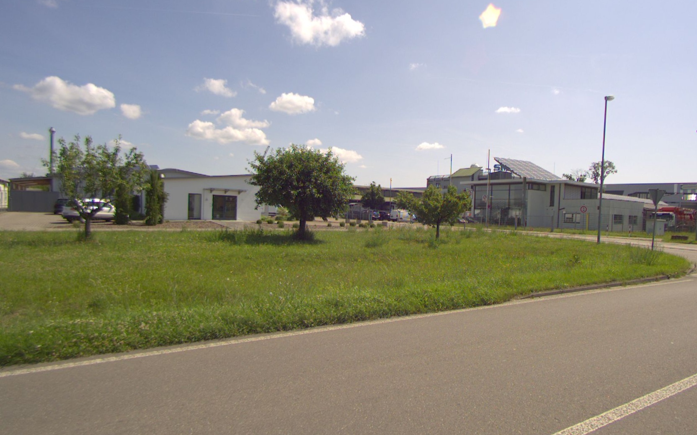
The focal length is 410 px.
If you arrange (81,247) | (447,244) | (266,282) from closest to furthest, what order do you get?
1. (266,282)
2. (81,247)
3. (447,244)

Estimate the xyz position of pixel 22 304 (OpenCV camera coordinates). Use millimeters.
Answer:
(-5308, 1370, 7030)

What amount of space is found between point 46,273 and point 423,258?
466 inches

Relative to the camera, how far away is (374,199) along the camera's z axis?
79.0 m

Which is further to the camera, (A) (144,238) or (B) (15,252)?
(A) (144,238)

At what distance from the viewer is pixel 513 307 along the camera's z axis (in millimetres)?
7022

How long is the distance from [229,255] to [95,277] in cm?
466

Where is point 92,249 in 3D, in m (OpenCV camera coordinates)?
(-7.31, 0.89, 12.24)

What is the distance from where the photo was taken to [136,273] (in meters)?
8.95

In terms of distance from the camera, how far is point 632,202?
57215 mm

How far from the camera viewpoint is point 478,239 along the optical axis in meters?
21.8

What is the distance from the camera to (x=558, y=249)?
61.7 feet

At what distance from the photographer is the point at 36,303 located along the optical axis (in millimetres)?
7224

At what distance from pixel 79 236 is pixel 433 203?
15.0m

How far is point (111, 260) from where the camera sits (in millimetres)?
10377

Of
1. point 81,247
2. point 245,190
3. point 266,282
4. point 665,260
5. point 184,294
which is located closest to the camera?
point 184,294

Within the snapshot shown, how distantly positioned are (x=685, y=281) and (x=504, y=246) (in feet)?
31.8

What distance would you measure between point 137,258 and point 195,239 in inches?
187

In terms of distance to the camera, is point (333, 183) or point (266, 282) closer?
point (266, 282)

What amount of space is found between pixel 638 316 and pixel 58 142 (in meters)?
16.3

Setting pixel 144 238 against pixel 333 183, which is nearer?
pixel 144 238

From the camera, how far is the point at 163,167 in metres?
53.7

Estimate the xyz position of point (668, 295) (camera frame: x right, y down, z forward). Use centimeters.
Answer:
(679, 158, 835)
